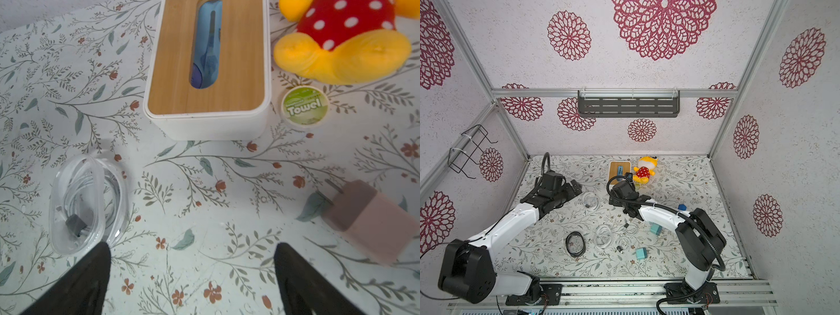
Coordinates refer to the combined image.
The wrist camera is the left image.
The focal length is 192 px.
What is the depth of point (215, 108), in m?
0.175
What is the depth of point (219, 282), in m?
0.185
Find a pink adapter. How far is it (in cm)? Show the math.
Position in the image: (371, 221)
Opposite edges: (346, 239), (382, 193)
Size in pixels = √((382 − 346)² + (239 − 193)²) = 58 px
Real size ≈ 4.4 cm
Depth = focal length × real size ÷ size in pixels = 192 × 4.4 ÷ 58 = 14.6 cm
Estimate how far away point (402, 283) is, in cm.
15.0
